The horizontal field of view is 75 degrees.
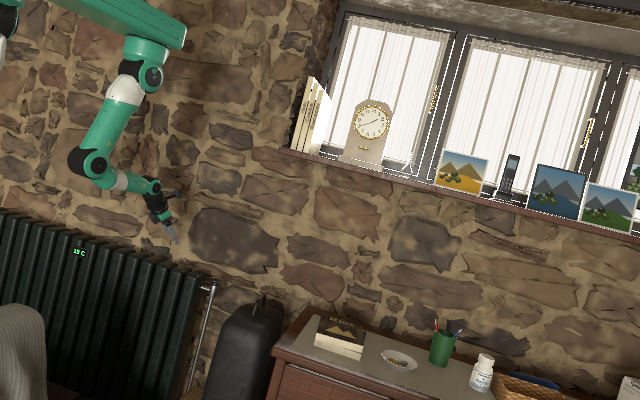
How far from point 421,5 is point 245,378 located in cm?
155.5

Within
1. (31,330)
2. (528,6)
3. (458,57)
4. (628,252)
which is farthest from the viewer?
(458,57)

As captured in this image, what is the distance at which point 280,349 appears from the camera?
1147 millimetres

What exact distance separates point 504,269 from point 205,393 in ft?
3.556

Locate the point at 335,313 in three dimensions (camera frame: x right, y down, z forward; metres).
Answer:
(0.059, 0.433, 1.600)

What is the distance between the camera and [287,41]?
5.324 feet

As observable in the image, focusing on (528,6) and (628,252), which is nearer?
(628,252)

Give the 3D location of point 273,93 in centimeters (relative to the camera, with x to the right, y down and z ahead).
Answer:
(-18.1, -41.5, 163.5)

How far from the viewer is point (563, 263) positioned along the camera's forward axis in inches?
57.46

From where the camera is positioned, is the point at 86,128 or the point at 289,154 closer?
the point at 289,154

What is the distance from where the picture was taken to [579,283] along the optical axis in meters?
1.451

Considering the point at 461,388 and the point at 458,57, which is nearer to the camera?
the point at 461,388

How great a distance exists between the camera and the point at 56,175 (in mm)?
1818

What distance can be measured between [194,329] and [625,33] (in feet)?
6.532

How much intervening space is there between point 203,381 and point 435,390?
1000 millimetres

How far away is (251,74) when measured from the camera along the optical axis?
1662mm

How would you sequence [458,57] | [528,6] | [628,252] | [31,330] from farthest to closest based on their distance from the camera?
1. [458,57]
2. [528,6]
3. [628,252]
4. [31,330]

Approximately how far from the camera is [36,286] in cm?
167.6

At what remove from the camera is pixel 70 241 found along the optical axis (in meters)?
1.665

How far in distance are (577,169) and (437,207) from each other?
26.47 inches

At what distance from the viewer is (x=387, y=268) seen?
1562 millimetres

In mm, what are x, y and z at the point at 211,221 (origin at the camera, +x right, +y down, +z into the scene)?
(-435, 86, 1681)

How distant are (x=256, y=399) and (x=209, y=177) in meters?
0.837
